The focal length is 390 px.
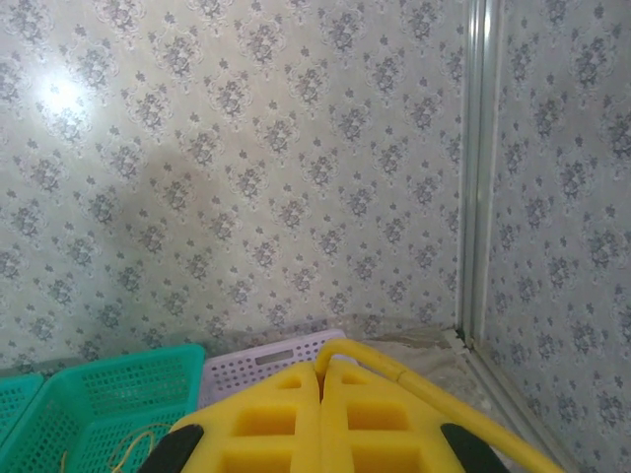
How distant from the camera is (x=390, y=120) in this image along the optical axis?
601 mm

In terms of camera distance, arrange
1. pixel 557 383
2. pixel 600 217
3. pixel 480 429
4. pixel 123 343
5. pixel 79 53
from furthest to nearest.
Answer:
1. pixel 123 343
2. pixel 557 383
3. pixel 79 53
4. pixel 600 217
5. pixel 480 429

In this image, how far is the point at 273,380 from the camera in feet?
0.268

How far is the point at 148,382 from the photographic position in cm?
66.5

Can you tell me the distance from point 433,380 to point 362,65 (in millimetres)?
524

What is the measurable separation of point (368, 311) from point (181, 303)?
34.6 centimetres

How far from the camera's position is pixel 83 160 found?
562mm

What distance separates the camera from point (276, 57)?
54.3 cm

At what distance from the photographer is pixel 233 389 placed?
677 millimetres

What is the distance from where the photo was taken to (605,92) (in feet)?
1.277

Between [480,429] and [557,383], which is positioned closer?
[480,429]

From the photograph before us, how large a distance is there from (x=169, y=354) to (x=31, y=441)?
213 mm

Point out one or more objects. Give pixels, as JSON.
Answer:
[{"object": "yellow cable", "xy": [414, 379]}]

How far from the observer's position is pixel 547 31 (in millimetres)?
449

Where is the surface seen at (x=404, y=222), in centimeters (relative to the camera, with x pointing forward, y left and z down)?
(67.9, -15.5, -2.6)

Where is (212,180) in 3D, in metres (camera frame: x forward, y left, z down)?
(0.601, 0.163, -0.088)

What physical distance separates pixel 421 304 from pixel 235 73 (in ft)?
1.750

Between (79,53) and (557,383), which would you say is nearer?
(79,53)
